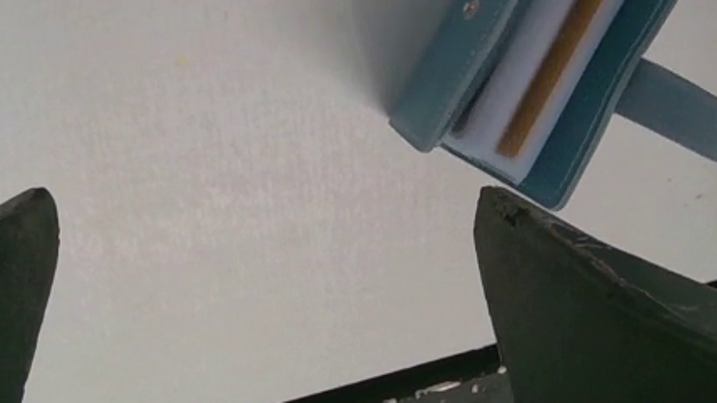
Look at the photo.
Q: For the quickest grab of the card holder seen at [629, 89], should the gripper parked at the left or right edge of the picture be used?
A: right
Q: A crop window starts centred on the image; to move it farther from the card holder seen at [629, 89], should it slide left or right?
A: left
